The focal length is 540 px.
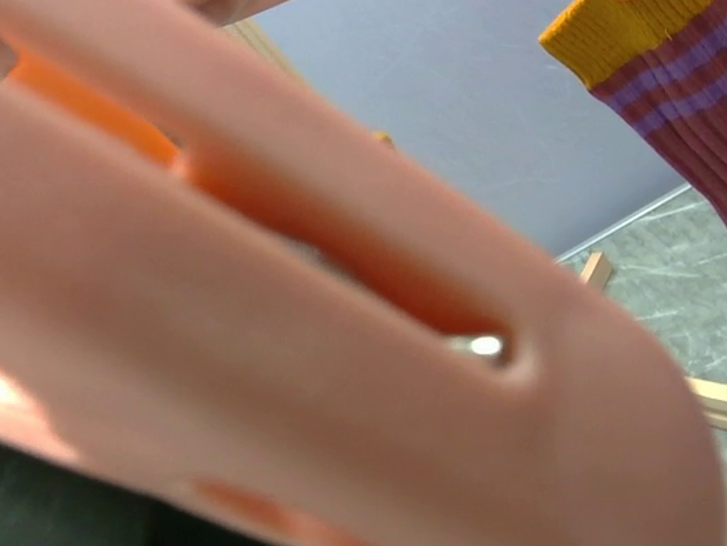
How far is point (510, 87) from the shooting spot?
0.53 m

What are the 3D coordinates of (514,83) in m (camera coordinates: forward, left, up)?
(0.531, -0.149, 0.187)

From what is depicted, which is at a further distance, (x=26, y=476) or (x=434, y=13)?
(x=434, y=13)

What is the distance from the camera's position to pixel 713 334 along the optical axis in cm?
43.0

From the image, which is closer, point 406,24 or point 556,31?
point 556,31

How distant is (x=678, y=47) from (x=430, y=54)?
316mm

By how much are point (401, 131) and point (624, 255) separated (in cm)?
25.7

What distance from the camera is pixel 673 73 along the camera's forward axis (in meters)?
0.24

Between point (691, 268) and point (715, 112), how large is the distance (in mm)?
281

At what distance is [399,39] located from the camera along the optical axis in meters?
0.51

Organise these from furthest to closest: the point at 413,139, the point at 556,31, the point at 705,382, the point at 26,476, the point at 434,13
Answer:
the point at 413,139
the point at 434,13
the point at 705,382
the point at 556,31
the point at 26,476

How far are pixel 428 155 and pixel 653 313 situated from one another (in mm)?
263

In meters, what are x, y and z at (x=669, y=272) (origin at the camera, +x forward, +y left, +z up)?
(0.495, -0.277, 0.001)

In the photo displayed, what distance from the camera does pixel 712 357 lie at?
41.8 cm

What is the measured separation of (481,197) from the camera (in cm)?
60.4

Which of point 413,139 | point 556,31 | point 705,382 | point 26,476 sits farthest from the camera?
point 413,139

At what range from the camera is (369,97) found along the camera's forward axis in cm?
54.2

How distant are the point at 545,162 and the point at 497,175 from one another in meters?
0.05

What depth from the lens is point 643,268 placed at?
518 mm

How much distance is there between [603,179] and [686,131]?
1.147 feet

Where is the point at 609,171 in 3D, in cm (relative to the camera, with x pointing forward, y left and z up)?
(57.9, -26.2, 10.8)

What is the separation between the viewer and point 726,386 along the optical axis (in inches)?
14.14

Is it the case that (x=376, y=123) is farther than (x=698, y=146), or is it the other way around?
(x=376, y=123)
